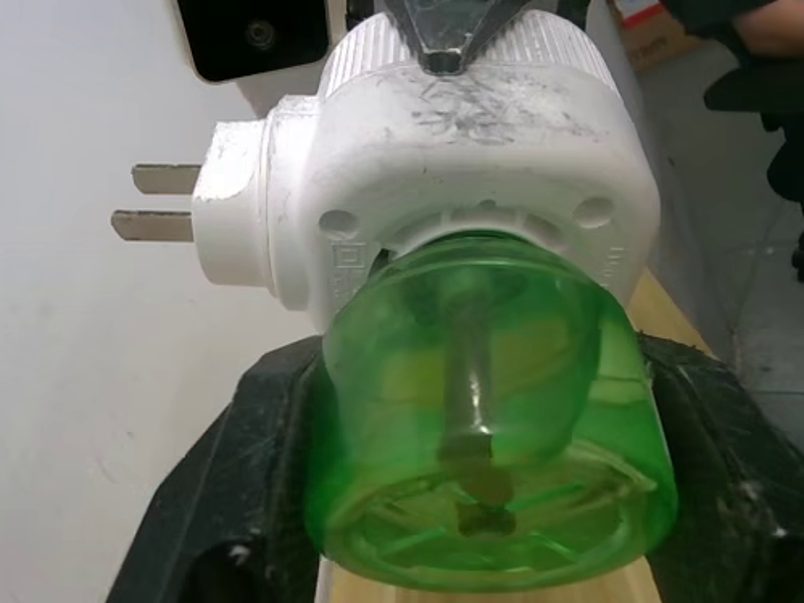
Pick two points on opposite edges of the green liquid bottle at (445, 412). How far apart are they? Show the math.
Actual size ≈ 3.8 cm
Endpoints: (314, 412), (656, 412)
Size in pixels = 656 - 314 = 342 px
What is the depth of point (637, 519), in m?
0.069
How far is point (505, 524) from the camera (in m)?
0.071
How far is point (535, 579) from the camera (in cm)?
7.8
